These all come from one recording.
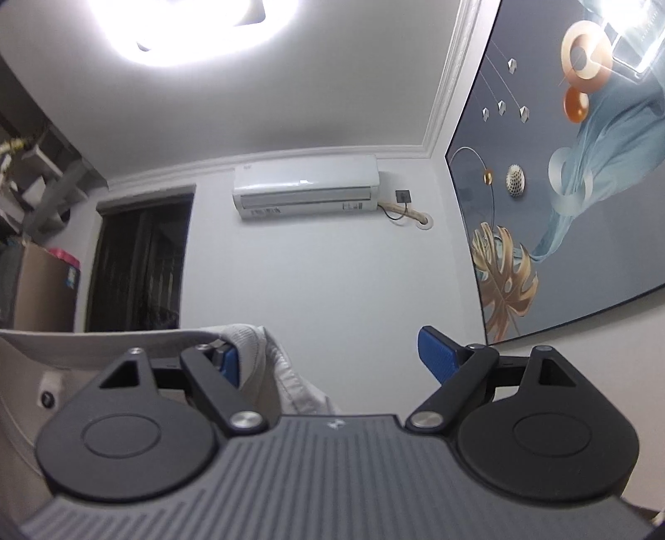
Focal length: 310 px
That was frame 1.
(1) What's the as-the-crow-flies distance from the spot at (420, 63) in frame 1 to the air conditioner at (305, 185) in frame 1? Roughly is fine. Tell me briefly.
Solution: Approximately 0.9 m.
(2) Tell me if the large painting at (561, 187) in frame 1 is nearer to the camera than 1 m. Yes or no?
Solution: yes
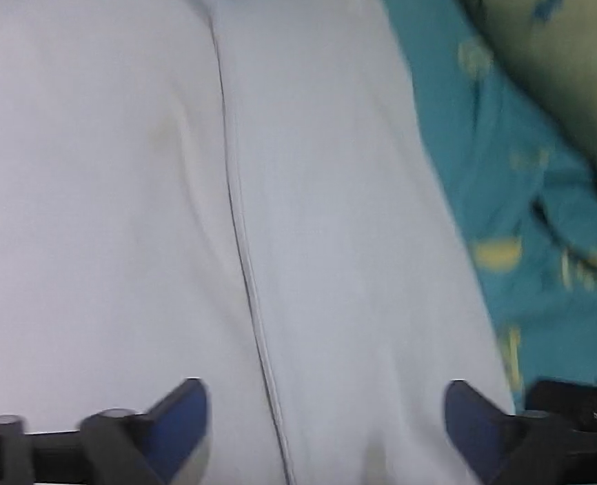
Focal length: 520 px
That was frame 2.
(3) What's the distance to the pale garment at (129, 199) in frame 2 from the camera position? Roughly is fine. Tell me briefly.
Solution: About 0.3 m.
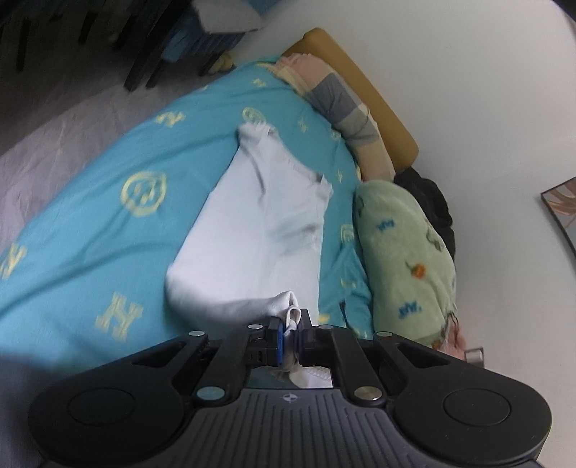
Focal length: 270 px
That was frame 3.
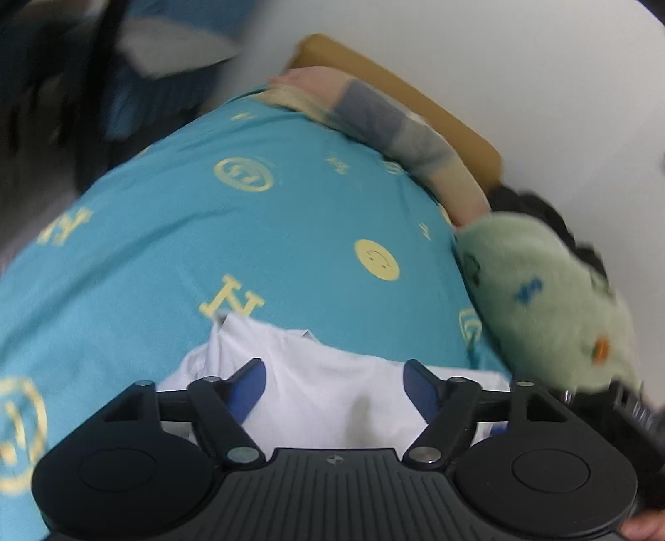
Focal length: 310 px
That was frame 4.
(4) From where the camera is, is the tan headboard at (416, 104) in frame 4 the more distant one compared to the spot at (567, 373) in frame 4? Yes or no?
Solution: yes
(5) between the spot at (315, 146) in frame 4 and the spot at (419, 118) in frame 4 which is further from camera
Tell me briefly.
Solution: The spot at (419, 118) in frame 4 is further away.
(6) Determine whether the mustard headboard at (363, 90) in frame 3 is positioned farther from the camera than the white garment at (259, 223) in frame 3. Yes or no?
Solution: yes
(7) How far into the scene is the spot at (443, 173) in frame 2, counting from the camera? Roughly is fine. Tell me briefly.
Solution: 0.4 m from the camera.
